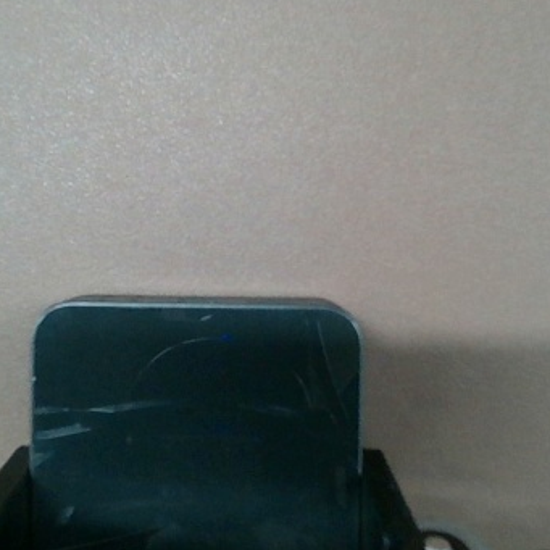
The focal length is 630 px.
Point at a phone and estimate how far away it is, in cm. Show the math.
Pixel: (197, 437)
Edges: (31, 463), (360, 463)
Span in pixels = 360 - 31 = 329 px
Actual span ≈ 7.2 cm
Depth = focal length * actual span / span in pixels = 630 * 7.2 / 329 = 13.8 cm
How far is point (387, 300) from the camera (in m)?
0.151
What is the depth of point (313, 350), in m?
0.136
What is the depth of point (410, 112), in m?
0.151
